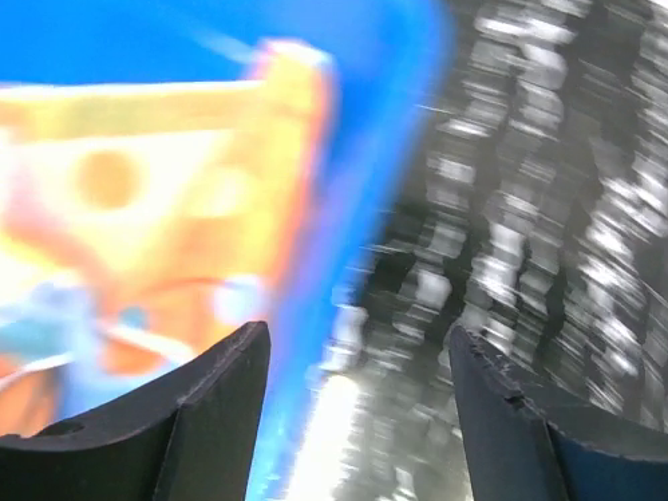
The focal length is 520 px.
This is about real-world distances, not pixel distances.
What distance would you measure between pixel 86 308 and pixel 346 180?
0.610 feet

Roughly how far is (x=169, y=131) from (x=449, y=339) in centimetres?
26.4

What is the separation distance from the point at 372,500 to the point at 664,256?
1.125 feet

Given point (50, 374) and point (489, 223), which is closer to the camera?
point (50, 374)

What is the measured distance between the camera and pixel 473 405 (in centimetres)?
12.1

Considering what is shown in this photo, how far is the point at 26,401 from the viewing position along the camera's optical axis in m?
0.33

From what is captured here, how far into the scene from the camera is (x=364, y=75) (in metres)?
0.37

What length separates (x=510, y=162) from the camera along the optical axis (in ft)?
1.46

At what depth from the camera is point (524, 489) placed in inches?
3.18

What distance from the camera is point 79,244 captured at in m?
0.35

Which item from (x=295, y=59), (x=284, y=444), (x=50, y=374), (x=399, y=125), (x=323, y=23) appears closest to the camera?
(x=284, y=444)

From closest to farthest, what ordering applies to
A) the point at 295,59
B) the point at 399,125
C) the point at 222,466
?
the point at 222,466, the point at 399,125, the point at 295,59

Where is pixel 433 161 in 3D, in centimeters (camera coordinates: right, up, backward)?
(8.3, 7.4, -43.3)

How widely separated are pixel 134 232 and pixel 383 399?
220mm

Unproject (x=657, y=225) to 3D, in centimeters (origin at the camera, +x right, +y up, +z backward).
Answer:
(30.2, 2.3, -46.7)

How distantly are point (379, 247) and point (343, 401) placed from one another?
4.86 inches

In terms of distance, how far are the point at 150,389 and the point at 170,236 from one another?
285 millimetres

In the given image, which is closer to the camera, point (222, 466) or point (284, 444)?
point (222, 466)

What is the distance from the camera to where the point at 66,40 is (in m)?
0.39

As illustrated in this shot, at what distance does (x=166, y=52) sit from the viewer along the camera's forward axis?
1.296ft

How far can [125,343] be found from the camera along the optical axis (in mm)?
345

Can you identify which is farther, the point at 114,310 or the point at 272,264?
the point at 272,264

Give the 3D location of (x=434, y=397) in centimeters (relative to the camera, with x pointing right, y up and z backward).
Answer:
(8.1, -11.8, -41.1)
